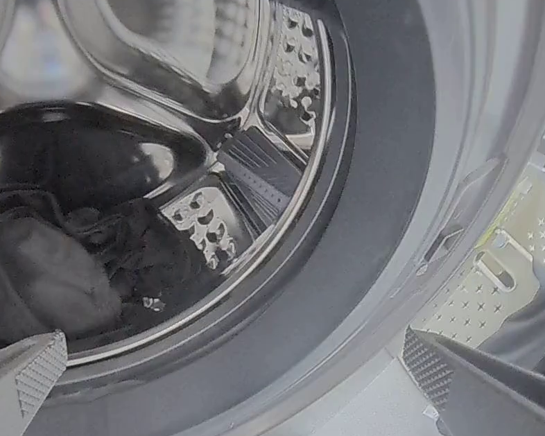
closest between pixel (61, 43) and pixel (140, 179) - pixel (61, 43)
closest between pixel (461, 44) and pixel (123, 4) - pixel (461, 44)
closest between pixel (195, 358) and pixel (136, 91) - pixel (195, 358)
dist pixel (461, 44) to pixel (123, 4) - 0.29m
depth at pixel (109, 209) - 0.40m
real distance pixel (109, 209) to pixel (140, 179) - 0.05m
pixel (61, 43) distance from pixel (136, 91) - 0.09m
